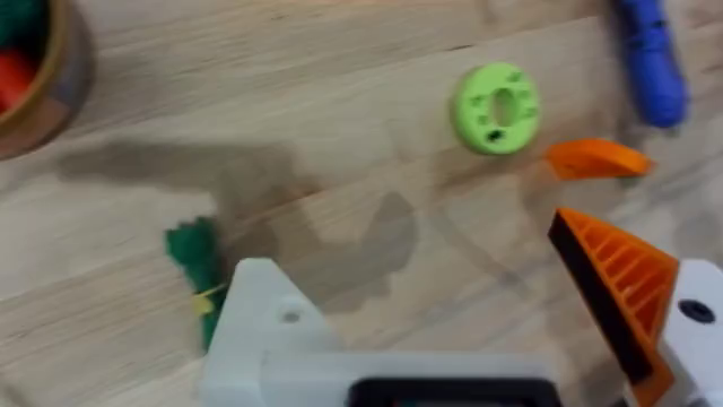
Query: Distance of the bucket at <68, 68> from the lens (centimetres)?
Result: 23.2 centimetres
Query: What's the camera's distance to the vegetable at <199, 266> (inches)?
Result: 11.8 inches
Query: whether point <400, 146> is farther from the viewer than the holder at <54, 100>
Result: yes
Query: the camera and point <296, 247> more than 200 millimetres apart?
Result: yes
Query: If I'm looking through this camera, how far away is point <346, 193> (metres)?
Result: 0.358 metres
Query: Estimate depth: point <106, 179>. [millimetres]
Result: 294 millimetres
